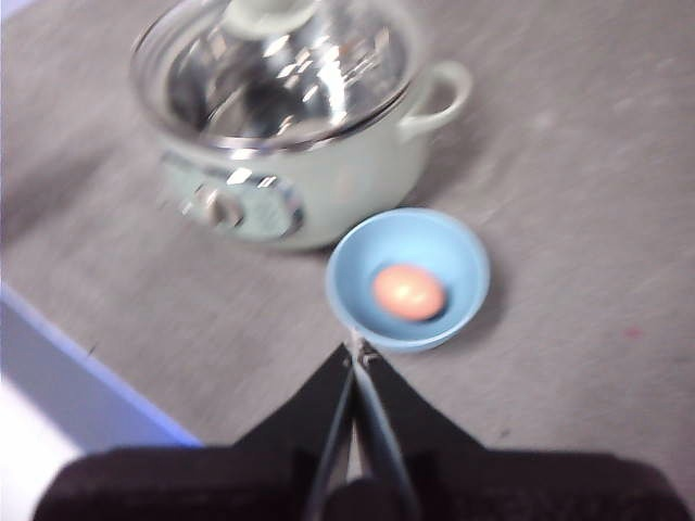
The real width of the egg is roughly 6.1 centimeters.
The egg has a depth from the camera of 39.1 centimeters.
